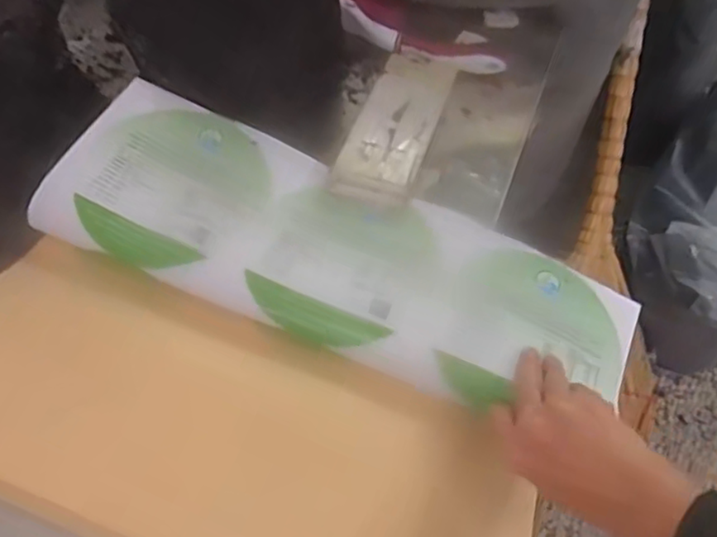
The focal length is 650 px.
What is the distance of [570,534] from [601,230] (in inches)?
19.51

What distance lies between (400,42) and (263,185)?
24.2 cm

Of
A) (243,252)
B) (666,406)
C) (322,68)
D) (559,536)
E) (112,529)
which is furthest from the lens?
(666,406)

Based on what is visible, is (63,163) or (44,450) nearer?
(44,450)

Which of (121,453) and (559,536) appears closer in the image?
(121,453)

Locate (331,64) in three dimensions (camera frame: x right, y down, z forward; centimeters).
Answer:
(-2.6, -19.4, 62.0)

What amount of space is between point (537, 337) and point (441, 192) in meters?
0.164

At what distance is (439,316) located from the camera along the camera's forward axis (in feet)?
1.644

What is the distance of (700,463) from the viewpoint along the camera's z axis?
3.628 ft

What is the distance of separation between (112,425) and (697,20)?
113.1 centimetres

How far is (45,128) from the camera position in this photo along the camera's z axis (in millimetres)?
568

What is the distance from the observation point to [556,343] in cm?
50.5

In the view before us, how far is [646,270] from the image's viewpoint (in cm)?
106.1

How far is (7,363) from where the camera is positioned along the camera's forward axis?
1.567ft

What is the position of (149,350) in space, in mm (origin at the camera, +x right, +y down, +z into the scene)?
(-153, 60, 480)

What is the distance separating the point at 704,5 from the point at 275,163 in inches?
35.81

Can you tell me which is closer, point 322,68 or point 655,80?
point 322,68

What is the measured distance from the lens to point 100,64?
2.254 ft

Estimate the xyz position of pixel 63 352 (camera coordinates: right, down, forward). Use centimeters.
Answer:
(-21.5, 6.1, 47.9)

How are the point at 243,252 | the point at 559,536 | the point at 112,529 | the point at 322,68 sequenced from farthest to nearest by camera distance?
the point at 559,536
the point at 322,68
the point at 243,252
the point at 112,529

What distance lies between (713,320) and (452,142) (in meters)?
0.632

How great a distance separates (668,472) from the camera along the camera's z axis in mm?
364

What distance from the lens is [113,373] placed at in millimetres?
475
